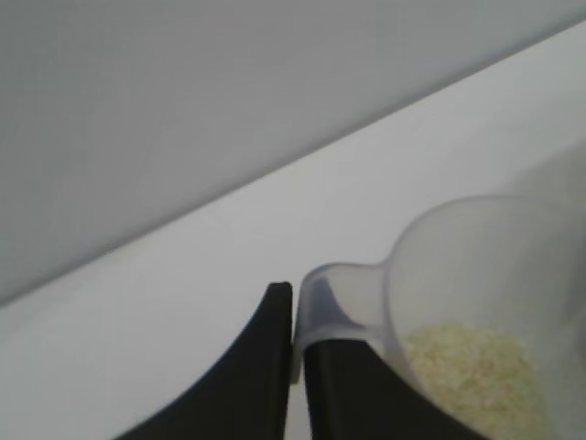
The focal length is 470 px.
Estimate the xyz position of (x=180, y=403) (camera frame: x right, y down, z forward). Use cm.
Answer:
(-1.7, 2.9, 6.9)

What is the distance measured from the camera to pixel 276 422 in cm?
6.5

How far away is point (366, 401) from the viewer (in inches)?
2.78

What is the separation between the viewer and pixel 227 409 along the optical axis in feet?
0.222

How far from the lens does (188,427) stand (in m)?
0.062

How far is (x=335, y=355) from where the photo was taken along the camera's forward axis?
8.5 cm

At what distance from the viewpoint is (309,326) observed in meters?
0.101

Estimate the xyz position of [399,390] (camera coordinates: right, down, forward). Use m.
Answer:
(0.016, 0.029, 0.074)

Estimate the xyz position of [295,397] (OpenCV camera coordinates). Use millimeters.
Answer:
(-2, 122, 306)

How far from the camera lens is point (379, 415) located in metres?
0.067

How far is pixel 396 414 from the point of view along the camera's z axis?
6.7cm

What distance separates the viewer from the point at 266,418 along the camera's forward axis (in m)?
0.065

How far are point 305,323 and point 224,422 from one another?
4.5 cm
